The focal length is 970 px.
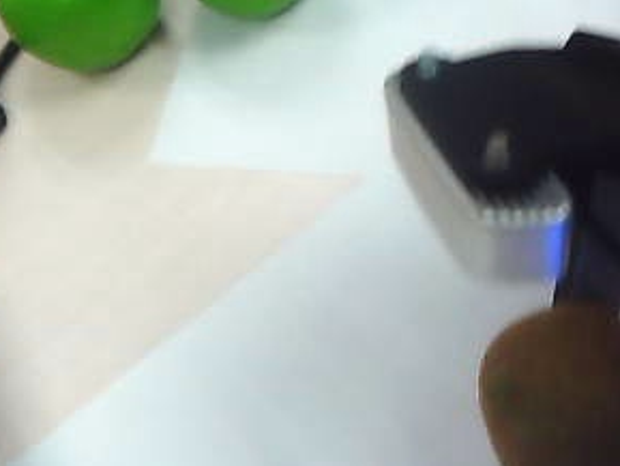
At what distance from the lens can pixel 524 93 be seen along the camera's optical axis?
244 millimetres

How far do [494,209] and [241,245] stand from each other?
199 mm

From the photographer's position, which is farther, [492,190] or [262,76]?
[262,76]

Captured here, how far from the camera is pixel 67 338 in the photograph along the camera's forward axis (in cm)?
40.3

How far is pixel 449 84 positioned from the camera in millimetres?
247

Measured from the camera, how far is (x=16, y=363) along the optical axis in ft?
1.31

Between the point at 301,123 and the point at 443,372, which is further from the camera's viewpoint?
the point at 301,123

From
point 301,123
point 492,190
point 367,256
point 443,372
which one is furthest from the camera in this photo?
point 301,123

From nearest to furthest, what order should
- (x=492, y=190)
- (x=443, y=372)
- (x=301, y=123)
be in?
(x=492, y=190), (x=443, y=372), (x=301, y=123)

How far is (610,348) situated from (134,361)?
184 mm

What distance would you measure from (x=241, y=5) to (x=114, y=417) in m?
0.20

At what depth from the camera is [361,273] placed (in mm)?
399

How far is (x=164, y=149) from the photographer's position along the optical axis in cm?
44.6

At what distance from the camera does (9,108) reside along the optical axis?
0.47 m

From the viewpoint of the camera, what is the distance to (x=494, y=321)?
38.1 cm

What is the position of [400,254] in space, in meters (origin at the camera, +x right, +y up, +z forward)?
(0.036, -0.009, 0.401)

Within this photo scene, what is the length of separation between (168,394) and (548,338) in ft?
0.49

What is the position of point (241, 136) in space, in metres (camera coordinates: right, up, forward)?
(-0.031, 0.044, 0.443)

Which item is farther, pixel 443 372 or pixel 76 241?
pixel 76 241

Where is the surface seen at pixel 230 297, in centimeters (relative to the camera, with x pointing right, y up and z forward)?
(-3.3, -2.7, 40.2)

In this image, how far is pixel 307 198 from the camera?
42.1 centimetres

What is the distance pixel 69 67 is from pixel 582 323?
0.889ft

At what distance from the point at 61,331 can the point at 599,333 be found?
0.705 ft
